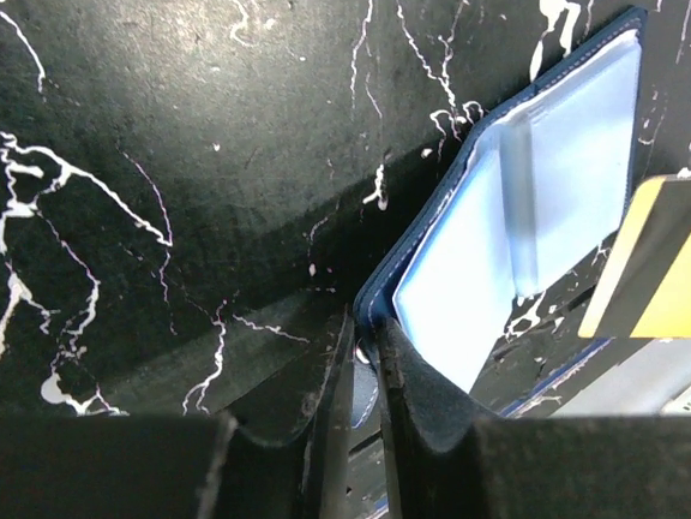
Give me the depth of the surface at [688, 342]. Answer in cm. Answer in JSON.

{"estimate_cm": 55.1}

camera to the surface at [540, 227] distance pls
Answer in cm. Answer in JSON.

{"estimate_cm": 19.8}

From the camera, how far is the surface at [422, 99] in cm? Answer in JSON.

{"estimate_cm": 14.8}

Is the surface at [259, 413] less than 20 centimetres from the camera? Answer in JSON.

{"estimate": true}

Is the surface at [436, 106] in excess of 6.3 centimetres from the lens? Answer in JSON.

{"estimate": true}

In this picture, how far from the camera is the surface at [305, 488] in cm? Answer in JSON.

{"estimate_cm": 6.1}

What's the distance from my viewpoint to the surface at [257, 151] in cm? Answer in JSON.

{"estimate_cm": 12.8}

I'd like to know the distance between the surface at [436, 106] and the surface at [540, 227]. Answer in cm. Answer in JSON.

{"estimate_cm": 7.5}

